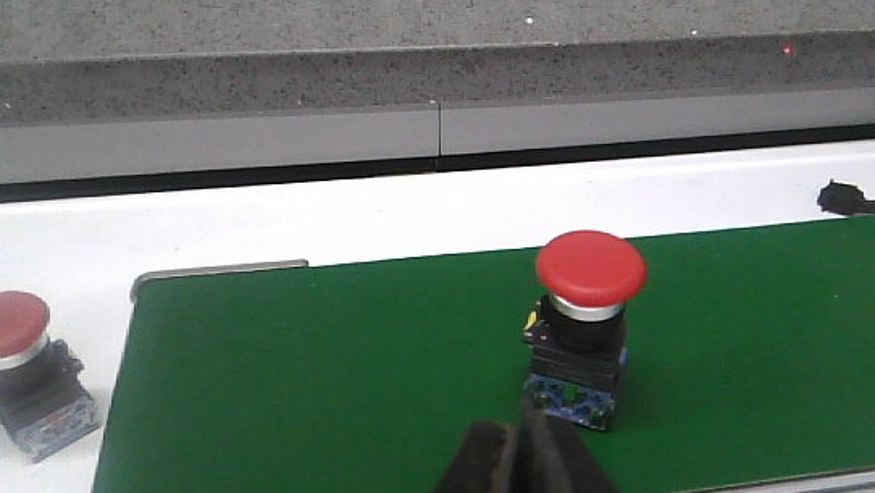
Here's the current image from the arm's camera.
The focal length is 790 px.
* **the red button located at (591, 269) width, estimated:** 38 millimeters.
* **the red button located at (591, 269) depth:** 278 millimeters.
